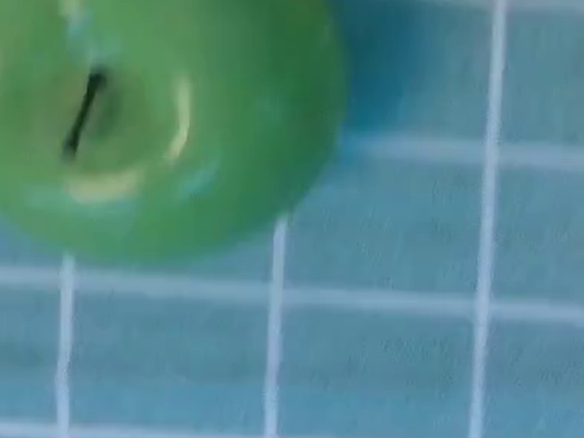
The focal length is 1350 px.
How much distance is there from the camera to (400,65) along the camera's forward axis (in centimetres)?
30.9

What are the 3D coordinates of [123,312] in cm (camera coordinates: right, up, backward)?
(-3.8, -2.2, -33.0)

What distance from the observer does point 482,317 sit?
12.40 inches

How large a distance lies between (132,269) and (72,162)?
0.249ft

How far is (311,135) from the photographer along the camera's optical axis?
0.861 ft

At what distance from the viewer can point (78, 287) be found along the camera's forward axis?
0.331 metres

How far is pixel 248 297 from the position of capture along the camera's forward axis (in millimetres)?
324

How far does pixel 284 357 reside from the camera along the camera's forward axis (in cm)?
32.5

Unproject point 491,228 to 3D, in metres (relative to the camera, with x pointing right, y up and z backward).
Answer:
(0.045, -0.002, -0.311)

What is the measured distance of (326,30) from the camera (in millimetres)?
265

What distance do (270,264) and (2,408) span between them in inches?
2.82

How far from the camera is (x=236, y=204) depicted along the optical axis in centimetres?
26.0

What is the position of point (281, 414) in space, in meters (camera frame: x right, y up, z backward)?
(-0.002, -0.046, -0.328)

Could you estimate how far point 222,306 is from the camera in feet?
1.068

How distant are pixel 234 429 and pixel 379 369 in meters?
0.037
